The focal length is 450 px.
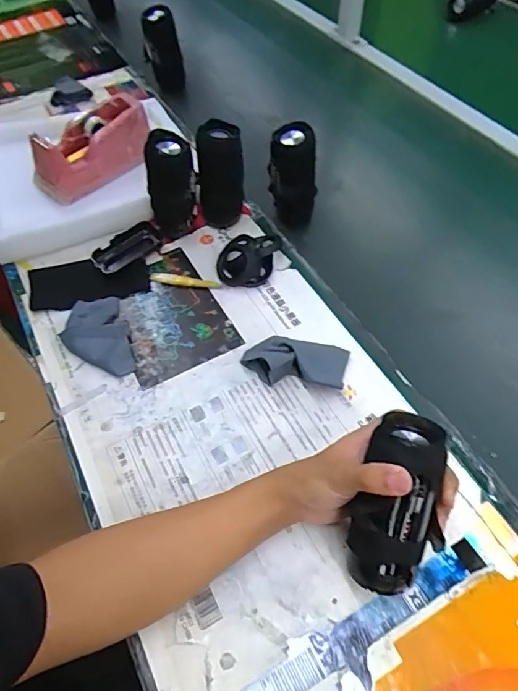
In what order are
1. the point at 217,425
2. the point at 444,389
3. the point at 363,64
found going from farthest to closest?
the point at 363,64, the point at 444,389, the point at 217,425

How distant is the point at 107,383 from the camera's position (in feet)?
1.860

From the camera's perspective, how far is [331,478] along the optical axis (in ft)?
1.323

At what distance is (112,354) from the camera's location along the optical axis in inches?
23.08

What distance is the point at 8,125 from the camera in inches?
30.94

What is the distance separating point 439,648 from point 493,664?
0.148ft

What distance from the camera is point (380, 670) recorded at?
0.395 meters

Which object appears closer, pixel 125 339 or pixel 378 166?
pixel 125 339

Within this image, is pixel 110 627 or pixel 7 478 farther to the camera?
pixel 7 478

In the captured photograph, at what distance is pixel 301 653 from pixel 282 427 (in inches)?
8.67

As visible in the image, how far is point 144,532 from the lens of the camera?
419mm

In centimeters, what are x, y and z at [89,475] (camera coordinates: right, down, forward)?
(-18.9, 14.5, 50.3)

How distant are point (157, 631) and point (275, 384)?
284 millimetres

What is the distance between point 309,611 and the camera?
42.2 centimetres

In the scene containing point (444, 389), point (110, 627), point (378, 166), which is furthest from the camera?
point (378, 166)

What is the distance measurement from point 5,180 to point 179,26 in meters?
0.503

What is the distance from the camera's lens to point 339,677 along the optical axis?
1.274ft

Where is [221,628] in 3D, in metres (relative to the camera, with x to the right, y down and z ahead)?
(-0.035, 0.263, 0.418)

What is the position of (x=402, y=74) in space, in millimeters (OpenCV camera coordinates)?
(388, -735, 1221)

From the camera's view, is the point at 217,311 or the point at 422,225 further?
the point at 422,225

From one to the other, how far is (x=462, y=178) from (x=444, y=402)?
1.455 ft

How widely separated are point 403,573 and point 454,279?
63.6 centimetres

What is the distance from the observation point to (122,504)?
1.598ft
